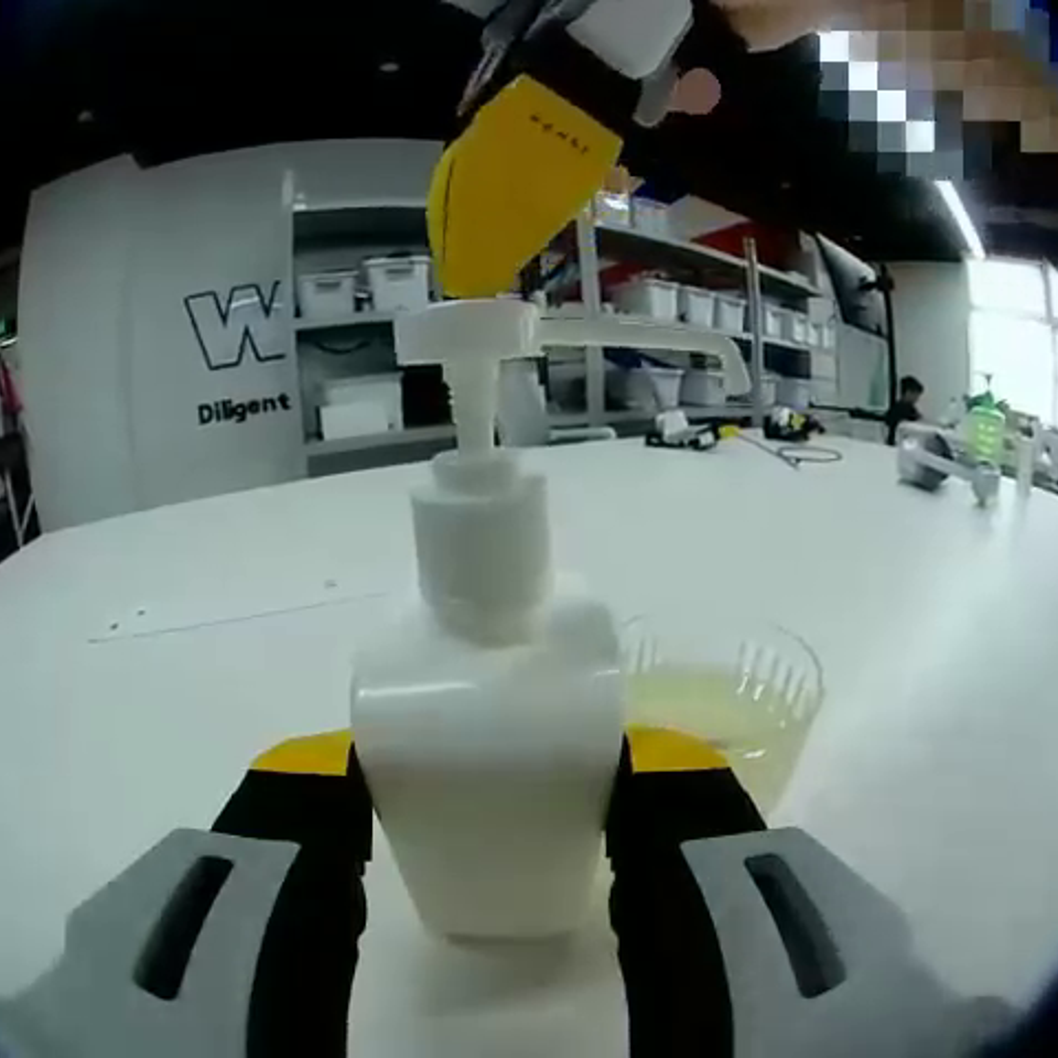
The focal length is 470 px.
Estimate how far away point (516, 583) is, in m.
0.09
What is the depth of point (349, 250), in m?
2.01
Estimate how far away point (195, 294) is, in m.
1.83
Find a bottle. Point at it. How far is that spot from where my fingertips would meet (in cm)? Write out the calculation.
Where the fingertips would meet: pixel (480, 711), depth: about 12.4 cm
Bottle: pixel (490, 688), depth: about 8.7 cm
Forward = object depth - fingertip depth = 8.7 - 12.4 = -3.7 cm
Right of the fingertips: about 0.3 cm
Down from the fingertips: about -2.0 cm
Total distance = sqrt(forward^2 + right^2 + down^2) = sqrt((-3.7)^2 + 0.3^2 + (-2.0)^2) = 4.2 cm
